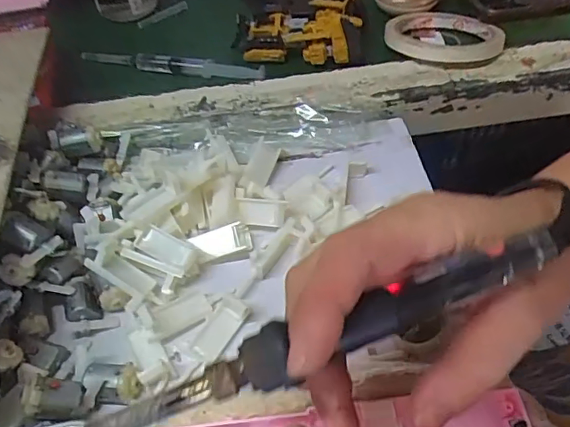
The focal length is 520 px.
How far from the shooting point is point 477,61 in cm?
42.9

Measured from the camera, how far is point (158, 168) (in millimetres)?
371

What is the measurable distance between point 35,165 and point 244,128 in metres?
0.150

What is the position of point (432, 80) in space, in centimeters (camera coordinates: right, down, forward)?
(12.0, -10.9, 42.4)

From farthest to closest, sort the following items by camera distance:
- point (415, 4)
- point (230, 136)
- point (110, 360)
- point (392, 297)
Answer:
point (415, 4)
point (230, 136)
point (110, 360)
point (392, 297)

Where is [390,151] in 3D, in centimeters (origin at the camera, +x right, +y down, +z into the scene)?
(8.0, -4.7, 39.2)

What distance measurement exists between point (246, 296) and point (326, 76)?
0.207m

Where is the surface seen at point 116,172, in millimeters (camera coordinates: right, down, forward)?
(-122, -30, 376)

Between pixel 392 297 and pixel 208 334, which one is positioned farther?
pixel 208 334

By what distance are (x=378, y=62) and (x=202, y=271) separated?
241 mm

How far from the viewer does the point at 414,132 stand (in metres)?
0.445

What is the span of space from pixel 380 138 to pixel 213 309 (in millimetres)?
186

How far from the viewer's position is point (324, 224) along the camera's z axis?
1.152 feet

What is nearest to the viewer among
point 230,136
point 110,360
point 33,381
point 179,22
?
point 33,381

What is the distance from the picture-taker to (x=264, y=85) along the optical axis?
431 mm

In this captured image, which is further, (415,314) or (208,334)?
(208,334)

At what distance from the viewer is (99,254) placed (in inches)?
12.11

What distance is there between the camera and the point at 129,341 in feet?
1.012

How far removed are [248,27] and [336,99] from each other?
12.9 cm

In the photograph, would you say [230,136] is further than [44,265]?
Yes

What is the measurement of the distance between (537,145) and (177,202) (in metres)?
0.339

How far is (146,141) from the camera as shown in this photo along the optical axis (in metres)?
0.406

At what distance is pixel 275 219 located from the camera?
13.42 inches
